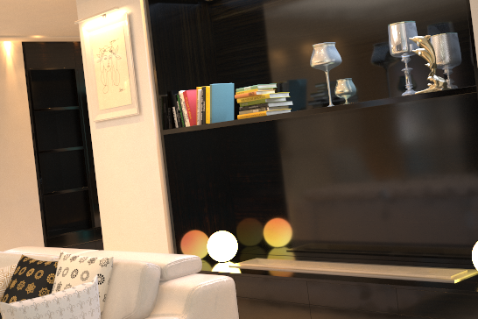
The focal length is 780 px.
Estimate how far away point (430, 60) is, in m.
3.846
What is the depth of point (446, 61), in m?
4.029
